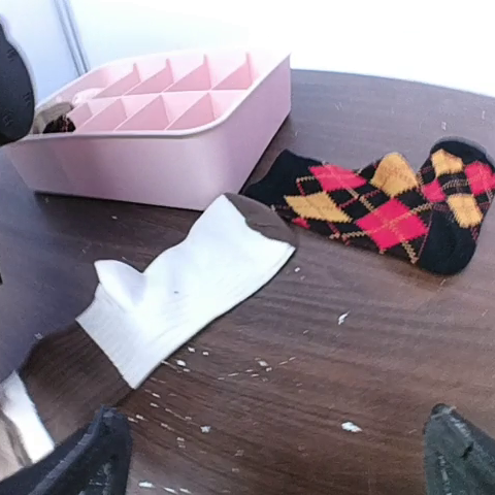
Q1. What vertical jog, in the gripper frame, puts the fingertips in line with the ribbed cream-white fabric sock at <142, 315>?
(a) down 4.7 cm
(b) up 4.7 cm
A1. a

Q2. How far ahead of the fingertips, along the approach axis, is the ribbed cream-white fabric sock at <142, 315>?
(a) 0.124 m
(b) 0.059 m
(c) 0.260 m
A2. a

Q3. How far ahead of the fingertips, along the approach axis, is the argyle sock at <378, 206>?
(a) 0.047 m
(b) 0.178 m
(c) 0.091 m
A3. b

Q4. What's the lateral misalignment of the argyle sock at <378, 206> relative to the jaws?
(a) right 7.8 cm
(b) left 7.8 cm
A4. a

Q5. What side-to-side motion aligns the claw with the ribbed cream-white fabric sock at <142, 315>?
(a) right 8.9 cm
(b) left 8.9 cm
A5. b

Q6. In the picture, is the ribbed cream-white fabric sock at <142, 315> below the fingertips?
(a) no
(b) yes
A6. a

